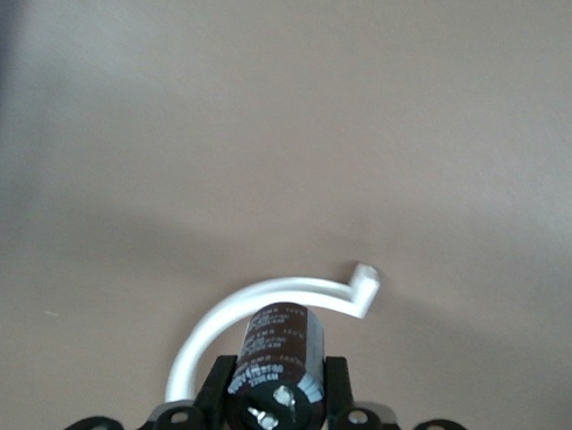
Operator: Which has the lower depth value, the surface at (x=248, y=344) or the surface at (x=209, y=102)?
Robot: surface at (x=248, y=344)
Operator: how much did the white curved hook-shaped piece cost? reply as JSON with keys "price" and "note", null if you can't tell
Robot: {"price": null, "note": "can't tell the price from a photo"}
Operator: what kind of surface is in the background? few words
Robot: plain, smooth beige-grey surface
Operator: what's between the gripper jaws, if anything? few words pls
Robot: dark cylinder with white printing, looks like a capacitor
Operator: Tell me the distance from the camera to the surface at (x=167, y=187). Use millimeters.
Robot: 277
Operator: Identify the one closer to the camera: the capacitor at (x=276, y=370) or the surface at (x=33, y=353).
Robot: capacitor at (x=276, y=370)
